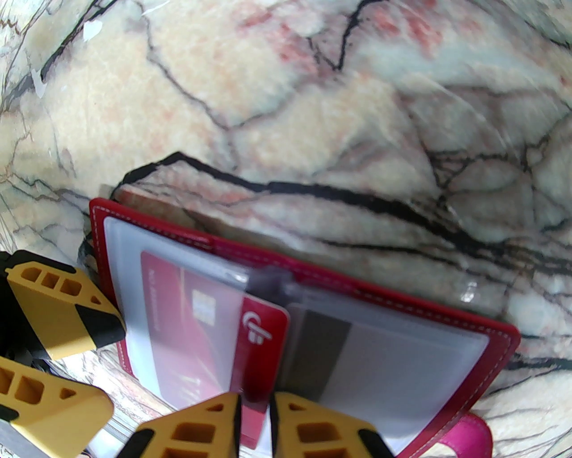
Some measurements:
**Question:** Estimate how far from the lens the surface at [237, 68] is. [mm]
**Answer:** 73 millimetres

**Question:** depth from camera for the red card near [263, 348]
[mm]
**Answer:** 84 millimetres

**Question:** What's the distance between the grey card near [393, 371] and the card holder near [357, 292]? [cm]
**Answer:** 2.7 centimetres

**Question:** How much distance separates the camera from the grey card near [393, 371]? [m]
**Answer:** 0.071 metres

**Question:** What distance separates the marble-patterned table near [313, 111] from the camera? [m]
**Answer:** 0.069 metres

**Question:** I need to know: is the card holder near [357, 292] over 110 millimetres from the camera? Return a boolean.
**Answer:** false

